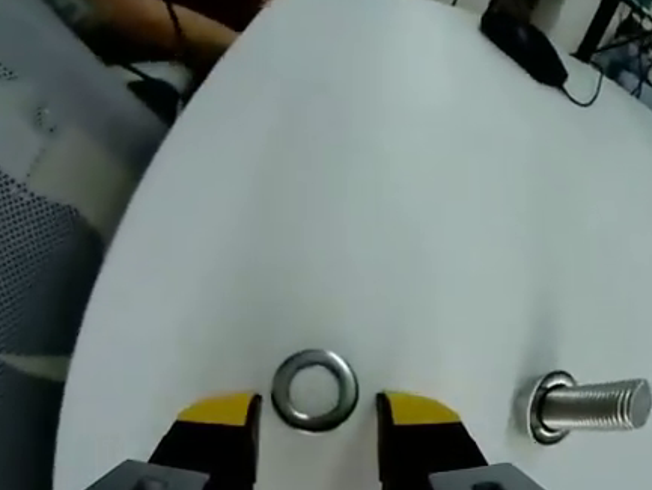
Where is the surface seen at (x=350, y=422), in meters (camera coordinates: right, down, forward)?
(0.011, 0.074, 0.118)

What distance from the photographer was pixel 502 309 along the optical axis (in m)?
0.139

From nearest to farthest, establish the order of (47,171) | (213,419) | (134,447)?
1. (213,419)
2. (134,447)
3. (47,171)

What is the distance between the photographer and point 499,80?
0.217 metres

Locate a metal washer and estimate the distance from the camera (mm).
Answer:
(313, 389), 124 mm

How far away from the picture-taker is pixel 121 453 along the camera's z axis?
105 mm

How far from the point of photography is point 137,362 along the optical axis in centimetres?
12.5

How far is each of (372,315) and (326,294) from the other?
2.3 cm

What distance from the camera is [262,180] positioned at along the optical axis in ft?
0.546

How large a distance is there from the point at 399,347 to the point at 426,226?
0.062m

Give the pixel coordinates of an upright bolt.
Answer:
(589,407)

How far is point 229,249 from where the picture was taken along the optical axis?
150 mm

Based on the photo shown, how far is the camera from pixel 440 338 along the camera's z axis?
0.134 metres

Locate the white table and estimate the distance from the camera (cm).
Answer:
(416, 159), 17.4 cm

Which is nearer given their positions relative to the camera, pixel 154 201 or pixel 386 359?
pixel 386 359

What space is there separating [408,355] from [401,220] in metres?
0.066

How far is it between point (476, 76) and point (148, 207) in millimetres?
259

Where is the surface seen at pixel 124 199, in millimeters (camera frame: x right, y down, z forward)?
(-144, -34, 196)

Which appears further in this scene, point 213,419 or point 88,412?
point 88,412

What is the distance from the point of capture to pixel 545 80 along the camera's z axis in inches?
8.62
